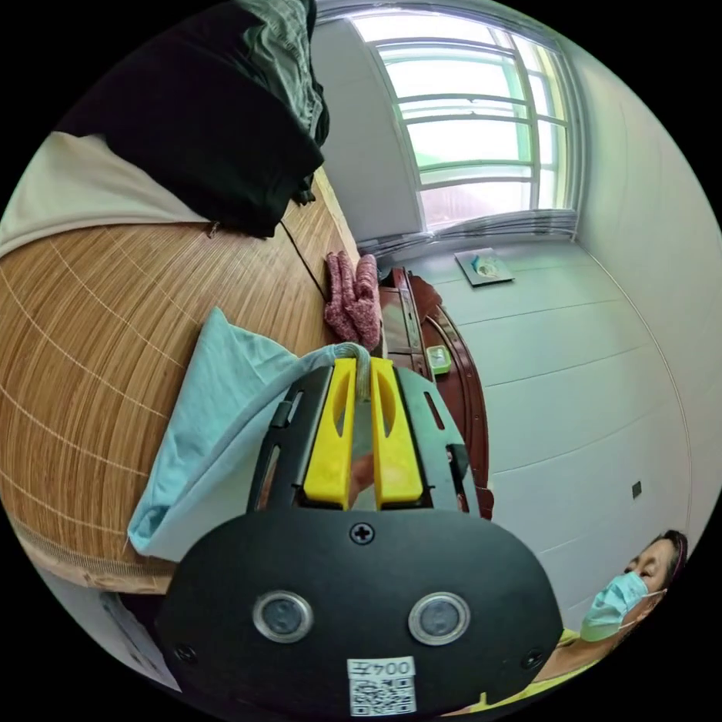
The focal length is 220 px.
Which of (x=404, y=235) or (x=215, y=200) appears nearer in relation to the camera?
(x=215, y=200)

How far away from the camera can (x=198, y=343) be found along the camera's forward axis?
0.27m

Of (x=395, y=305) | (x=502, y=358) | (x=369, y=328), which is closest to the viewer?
(x=369, y=328)

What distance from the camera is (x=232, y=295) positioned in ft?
1.24

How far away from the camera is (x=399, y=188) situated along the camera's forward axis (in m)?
1.89

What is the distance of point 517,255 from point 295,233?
2.69 m

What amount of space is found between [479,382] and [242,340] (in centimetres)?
157.7

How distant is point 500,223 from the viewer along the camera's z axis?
2.07 m

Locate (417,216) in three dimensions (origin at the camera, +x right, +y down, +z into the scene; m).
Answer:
(0.666, -1.700, 2.188)

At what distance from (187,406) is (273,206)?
0.45 m

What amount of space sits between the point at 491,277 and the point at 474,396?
1438mm

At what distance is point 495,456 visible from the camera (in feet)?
3.96

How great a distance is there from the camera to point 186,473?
197 millimetres

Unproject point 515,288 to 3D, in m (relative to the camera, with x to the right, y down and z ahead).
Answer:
(1.604, -0.762, 1.855)

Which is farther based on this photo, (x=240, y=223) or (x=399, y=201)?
(x=399, y=201)

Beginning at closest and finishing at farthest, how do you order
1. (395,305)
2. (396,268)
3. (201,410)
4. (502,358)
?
(201,410) → (502,358) → (395,305) → (396,268)

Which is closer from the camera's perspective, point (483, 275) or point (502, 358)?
point (502, 358)

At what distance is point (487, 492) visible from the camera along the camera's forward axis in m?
1.06

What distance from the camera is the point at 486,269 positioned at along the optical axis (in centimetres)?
209.5

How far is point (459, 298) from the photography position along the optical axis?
2036 mm

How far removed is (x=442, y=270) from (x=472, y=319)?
842 mm

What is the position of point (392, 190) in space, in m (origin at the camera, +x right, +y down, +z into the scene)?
(0.334, -1.825, 1.899)

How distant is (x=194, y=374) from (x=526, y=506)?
1.73 m
